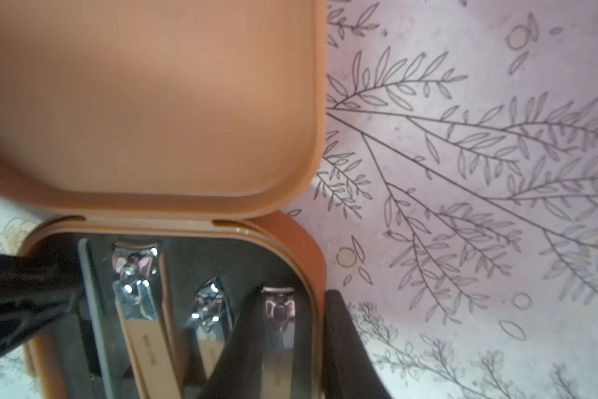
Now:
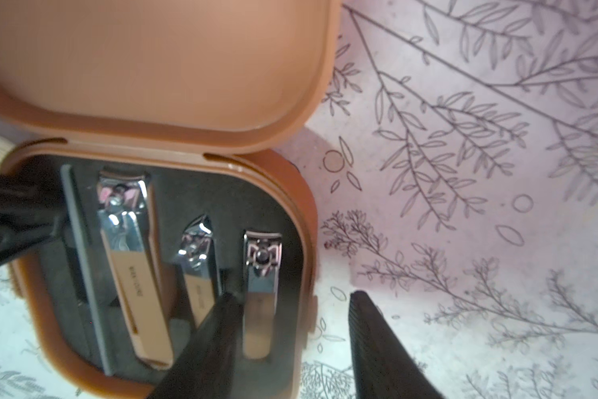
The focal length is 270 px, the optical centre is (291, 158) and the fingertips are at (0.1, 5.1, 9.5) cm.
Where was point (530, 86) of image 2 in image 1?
[521, 200]
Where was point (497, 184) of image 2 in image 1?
[497, 283]
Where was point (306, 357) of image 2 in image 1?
out of view
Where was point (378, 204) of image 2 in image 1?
[388, 297]
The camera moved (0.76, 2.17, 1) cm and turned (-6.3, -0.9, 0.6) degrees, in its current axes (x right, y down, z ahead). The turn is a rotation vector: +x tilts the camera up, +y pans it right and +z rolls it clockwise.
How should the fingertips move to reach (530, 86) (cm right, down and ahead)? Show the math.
Match in image 1: (521, 200)
Lens distortion: small, but non-square pixels can throw off triangulation
Estimated depth ≈ 7.7 cm
Right of the camera ≈ 6.9 cm
Down from the camera ≈ -1.9 cm
From the fingertips = (right, down, depth) - fingertips = (6.9, -1.9, 7.7) - (0.1, 5.1, 9.5) = (6.8, -7.0, -1.8) cm
Would the fingertips close on that exact spot? no
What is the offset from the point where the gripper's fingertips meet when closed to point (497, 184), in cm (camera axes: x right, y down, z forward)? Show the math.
Match in image 1: (497, 283)
Lens distortion: small, but non-square pixels can throw off triangulation
Estimated depth ≈ 8.7 cm
Right of the camera = (x - centre x) · depth / focal length = (497 - 291) · 8.7 / 270 = 6.6 cm
Down from the camera = (y - centre y) · depth / focal length = (184 - 158) · 8.7 / 270 = 0.8 cm
From the fingertips = (right, down, depth) - fingertips = (6.6, 0.8, 8.7) - (0.1, 5.1, 9.5) = (6.5, -4.3, -0.8) cm
Would the fingertips close on that exact spot? no
